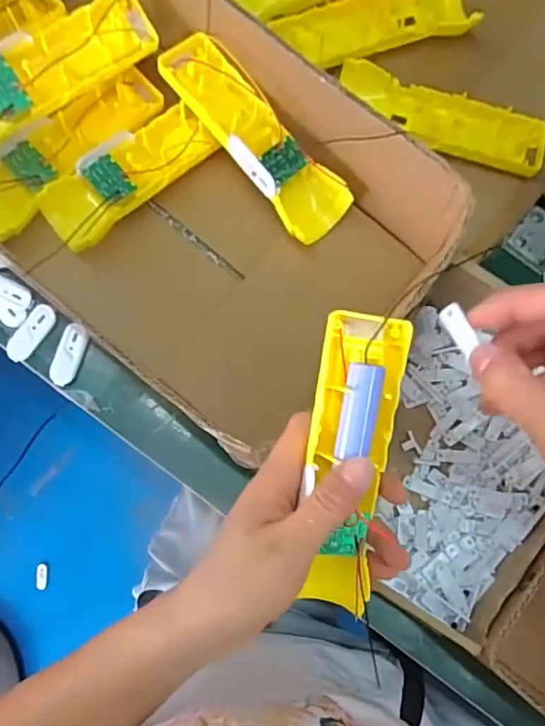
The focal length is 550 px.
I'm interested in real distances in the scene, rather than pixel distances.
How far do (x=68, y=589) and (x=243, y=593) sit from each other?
3.358 feet

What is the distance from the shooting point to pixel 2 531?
3.328 feet

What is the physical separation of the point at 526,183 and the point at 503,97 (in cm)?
8.4

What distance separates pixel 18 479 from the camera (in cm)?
103.9

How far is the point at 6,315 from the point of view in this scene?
449 millimetres

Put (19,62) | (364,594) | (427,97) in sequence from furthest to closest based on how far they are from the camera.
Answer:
1. (427,97)
2. (19,62)
3. (364,594)

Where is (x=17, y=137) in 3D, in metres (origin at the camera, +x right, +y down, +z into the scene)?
(-0.184, -0.152, 0.438)

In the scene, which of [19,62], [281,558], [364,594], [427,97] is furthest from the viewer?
[427,97]

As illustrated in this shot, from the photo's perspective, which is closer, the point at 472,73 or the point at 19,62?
the point at 19,62

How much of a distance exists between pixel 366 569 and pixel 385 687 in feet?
0.660

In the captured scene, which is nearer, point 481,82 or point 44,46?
point 44,46

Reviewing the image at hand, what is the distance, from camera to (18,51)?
0.428m

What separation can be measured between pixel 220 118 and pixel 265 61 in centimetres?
4.6

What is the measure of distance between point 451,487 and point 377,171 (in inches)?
9.19

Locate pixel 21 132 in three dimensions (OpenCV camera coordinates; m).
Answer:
(-0.181, -0.155, 0.439)

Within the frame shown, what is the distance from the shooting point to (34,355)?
1.456ft

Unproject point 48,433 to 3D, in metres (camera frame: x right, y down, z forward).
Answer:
(-0.444, 0.153, 1.075)

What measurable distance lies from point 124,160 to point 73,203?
5.2 centimetres

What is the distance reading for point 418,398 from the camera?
42.3 cm

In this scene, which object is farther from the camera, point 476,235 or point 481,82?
point 481,82

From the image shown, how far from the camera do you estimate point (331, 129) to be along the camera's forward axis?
0.424 meters

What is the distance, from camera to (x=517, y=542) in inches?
14.77

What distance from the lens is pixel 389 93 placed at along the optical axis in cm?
47.5
